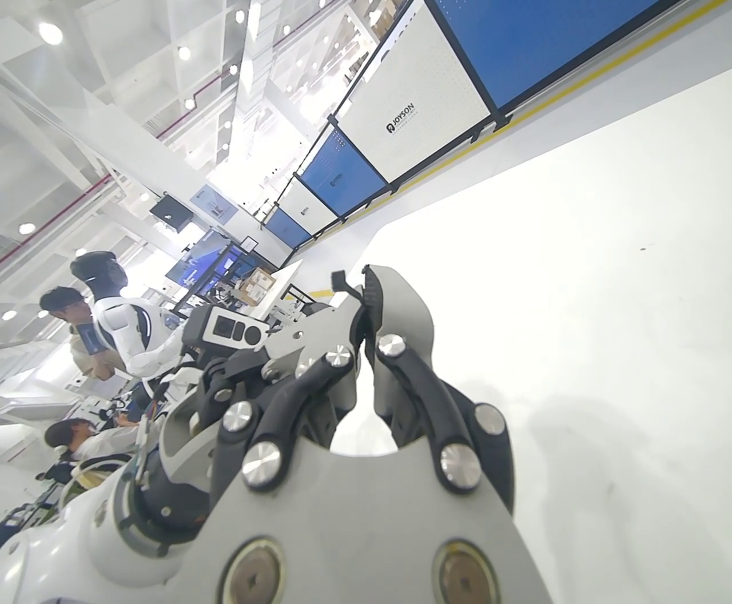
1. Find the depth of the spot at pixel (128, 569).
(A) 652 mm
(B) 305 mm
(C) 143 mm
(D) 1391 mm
C
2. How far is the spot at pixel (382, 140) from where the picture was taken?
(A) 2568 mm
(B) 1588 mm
A
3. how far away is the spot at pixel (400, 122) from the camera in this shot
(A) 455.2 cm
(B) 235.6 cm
B
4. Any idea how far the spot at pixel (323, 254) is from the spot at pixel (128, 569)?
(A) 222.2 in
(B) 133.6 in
B
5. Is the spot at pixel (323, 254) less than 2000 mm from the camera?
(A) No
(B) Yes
A
